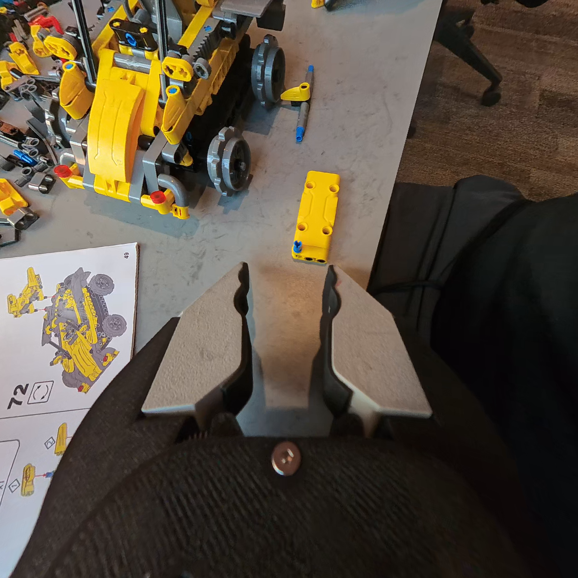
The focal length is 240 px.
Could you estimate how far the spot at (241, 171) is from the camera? about 16.7 centimetres
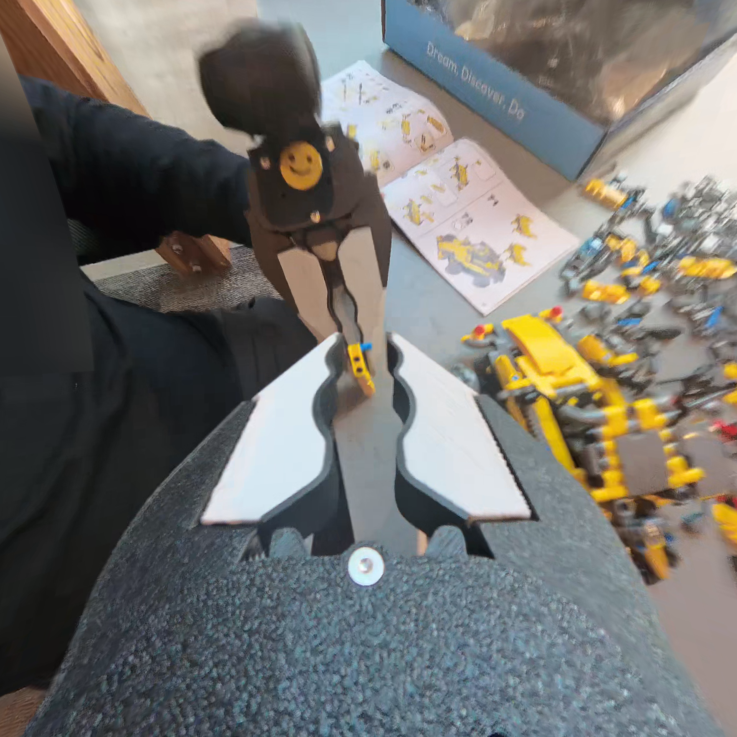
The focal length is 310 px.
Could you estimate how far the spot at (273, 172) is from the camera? about 18.9 centimetres
